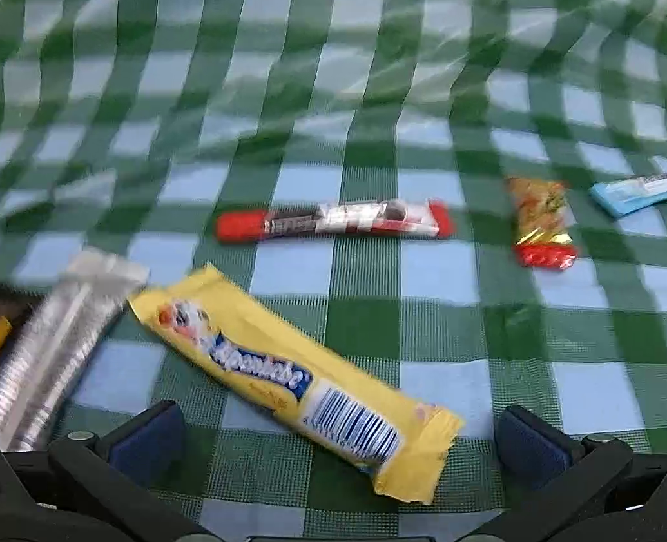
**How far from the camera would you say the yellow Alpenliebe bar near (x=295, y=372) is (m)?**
Depth: 0.14 m.

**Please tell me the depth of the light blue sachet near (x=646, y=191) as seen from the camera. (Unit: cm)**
Maybe 23 cm.

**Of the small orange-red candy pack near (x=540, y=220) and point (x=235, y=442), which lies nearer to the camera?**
Point (x=235, y=442) sits closer.

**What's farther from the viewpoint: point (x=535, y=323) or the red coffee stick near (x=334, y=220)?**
That's the red coffee stick near (x=334, y=220).

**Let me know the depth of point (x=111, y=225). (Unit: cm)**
It's about 22 cm away.

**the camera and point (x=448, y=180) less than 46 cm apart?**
yes

